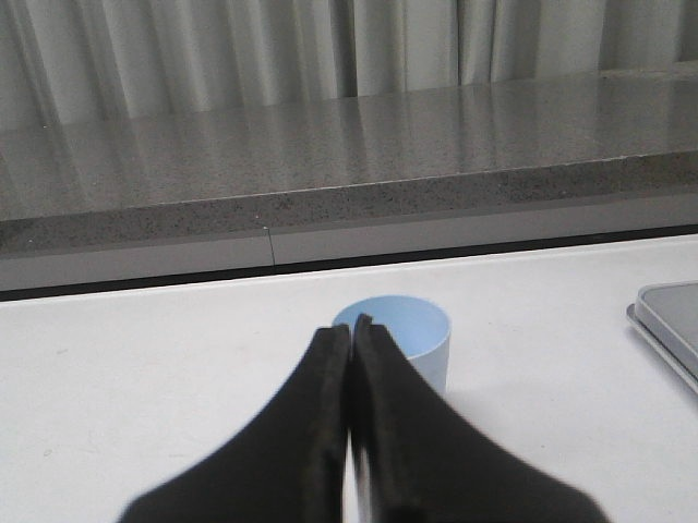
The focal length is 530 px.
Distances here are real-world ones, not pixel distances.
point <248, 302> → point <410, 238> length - 18.9 centimeters
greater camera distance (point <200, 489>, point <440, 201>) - point <440, 201>
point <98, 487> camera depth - 34.6 centimeters
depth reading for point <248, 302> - 54.6 centimeters
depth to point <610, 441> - 33.7 centimeters
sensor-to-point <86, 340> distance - 51.1 centimeters
